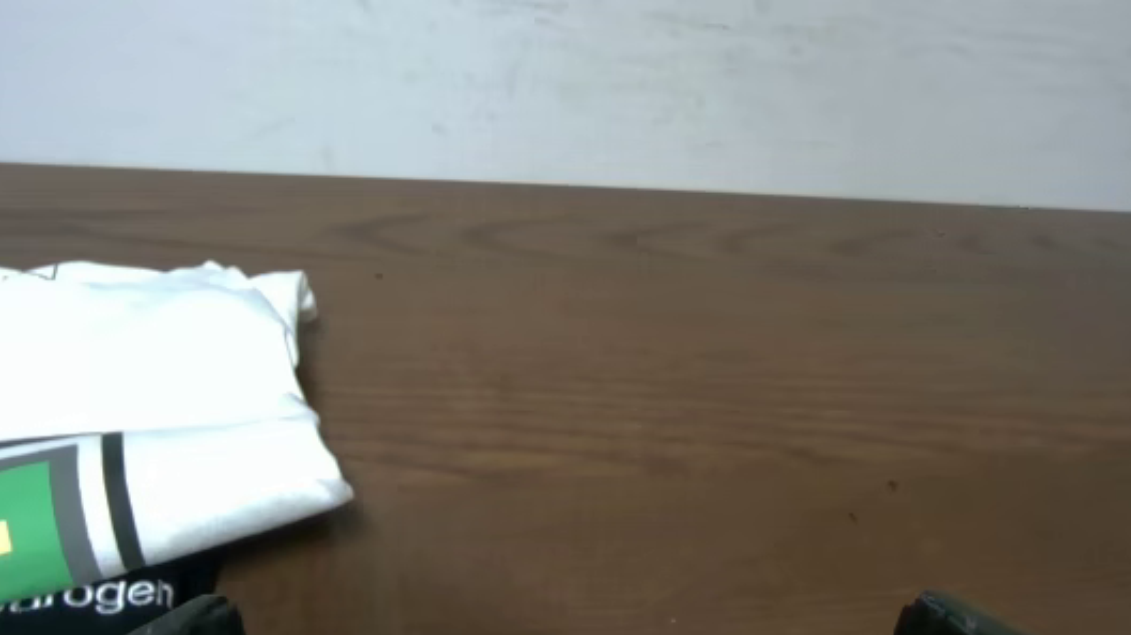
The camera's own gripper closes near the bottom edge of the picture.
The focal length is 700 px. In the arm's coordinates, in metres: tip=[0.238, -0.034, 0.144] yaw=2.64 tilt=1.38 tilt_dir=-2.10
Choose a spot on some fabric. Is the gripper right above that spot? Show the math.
Fabric: at (105, 445)
Where the gripper would land: below the picture
Gap right in the picture ≈ -0.140 m
Gap up in the picture ≈ 0.109 m
Picture right, in the arm's axes = (cos(yaw), sin(yaw)) = (cos(2.64), sin(2.64)) = (-0.877, 0.481)
Picture up, in the arm's axes = (-sin(yaw), cos(yaw)) = (-0.481, -0.877)
Move = gap right · picture right + gap up · picture up = -0.140 · (-0.877, 0.481) + 0.109 · (-0.481, -0.877) = (0.070, -0.163) m
New position = tip + move = (0.238, -0.034) + (0.070, -0.163) = (0.308, -0.197) m
Distance to move = √(0.070² + (-0.163)²) = 0.177 m
Lined up (within 0.02 m)? 0.177 ≥ 0.02, so no
